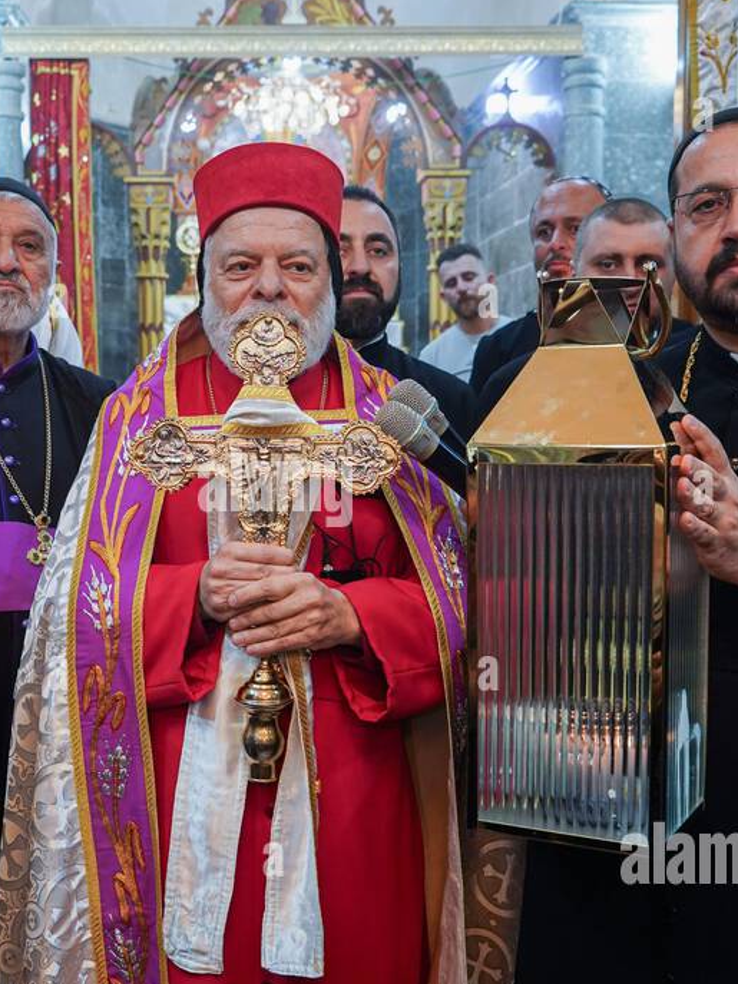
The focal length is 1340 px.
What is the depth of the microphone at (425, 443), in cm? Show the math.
Opposite edges: (385, 396), (468, 474)
Physical size across the line of sight ≈ 21.2 cm
Size in the image = √((468 - 385)² + (474 - 396)²) = 114 px
Distance from the camera = focal length · physical size / size in the image = 1340 · 21.2 / 114 = 249.2 cm
